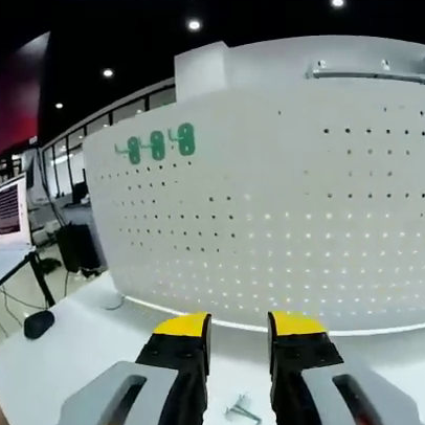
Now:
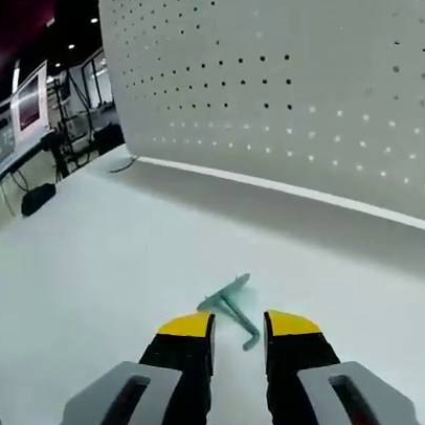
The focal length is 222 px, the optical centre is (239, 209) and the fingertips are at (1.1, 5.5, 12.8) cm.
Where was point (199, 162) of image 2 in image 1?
[184, 306]
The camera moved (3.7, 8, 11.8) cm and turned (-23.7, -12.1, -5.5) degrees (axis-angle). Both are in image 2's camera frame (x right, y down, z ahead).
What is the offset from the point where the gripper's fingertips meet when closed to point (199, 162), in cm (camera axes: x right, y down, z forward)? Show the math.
Match in image 1: (184, 306)
Lens distortion: too large to triangulate
Depth by eye ≈ 31.5 cm
Right of the camera ≈ -5.8 cm
Down from the camera ≈ -6.9 cm
Offset = (right, down, depth) - fingertips = (-5.8, -6.9, 31.5) - (1.1, 5.5, 12.8) = (-6.9, -12.4, 18.7) cm
Between the fingers? no
